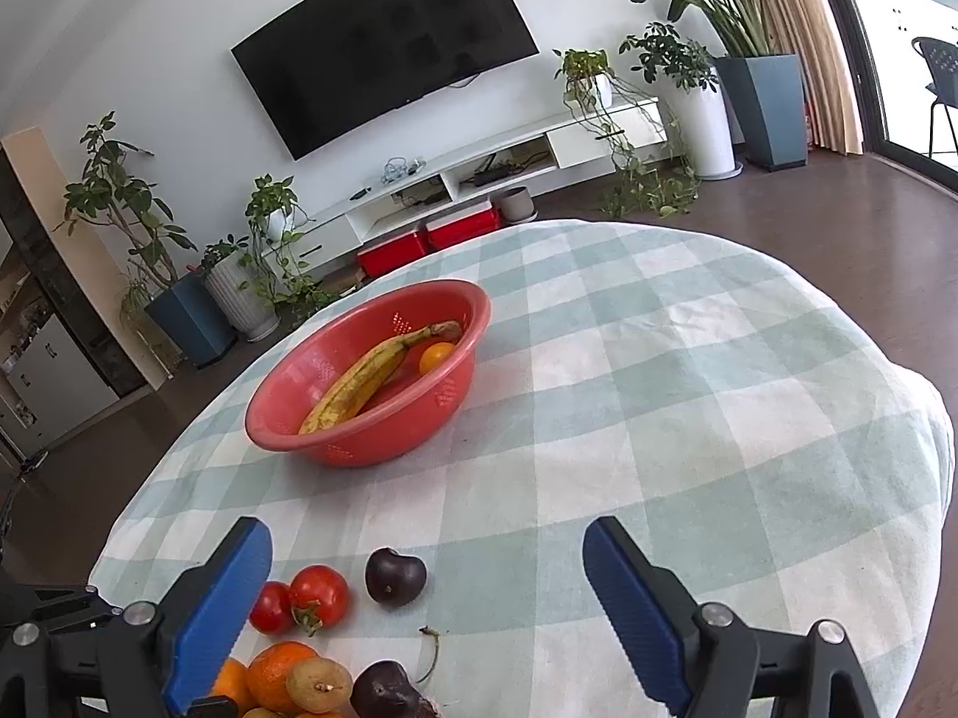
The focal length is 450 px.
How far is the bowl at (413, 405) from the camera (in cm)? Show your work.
Physical size ≈ 16.2 cm
Edge pixels: (260, 446), (489, 320)
Size in pixels = √((489 − 260)² + (446 − 320)²) = 261 px
Depth = focal length × physical size / size in pixels = 450 × 16.2 / 261 = 27.9 cm
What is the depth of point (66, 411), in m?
3.207
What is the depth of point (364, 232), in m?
2.100
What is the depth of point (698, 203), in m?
1.432
